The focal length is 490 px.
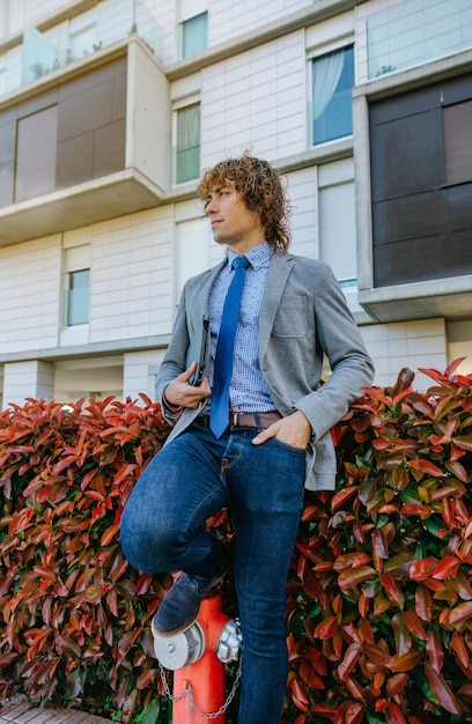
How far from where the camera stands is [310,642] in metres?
1.86

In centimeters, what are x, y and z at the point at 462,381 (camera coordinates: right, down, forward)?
(79, 7, 170)

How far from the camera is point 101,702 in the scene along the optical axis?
7.75 feet

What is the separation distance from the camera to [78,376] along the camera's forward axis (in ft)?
49.5

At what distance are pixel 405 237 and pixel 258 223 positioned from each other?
7.32m

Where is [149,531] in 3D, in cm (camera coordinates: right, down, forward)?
(-26, 51, 147)

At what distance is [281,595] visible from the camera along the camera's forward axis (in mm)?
1620

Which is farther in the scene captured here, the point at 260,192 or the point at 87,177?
the point at 87,177

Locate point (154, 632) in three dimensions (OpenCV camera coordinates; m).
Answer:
(-0.28, 0.91, 1.66)

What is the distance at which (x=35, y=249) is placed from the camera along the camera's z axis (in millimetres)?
13930

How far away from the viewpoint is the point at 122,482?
85.7 inches

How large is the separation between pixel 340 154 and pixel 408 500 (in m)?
9.76

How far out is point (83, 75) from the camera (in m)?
12.2

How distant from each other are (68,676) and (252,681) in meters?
1.20

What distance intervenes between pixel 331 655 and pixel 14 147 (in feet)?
47.7

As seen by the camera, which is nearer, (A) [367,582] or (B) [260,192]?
(A) [367,582]

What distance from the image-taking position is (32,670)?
2.34 m

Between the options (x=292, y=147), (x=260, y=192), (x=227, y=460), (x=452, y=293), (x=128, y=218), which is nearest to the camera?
(x=227, y=460)

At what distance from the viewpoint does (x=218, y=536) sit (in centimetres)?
204

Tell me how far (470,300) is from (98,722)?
8174 mm

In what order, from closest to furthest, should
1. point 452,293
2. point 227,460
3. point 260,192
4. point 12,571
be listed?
point 227,460
point 260,192
point 12,571
point 452,293

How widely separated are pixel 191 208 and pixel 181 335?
34.0ft

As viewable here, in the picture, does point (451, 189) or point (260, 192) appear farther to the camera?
point (451, 189)
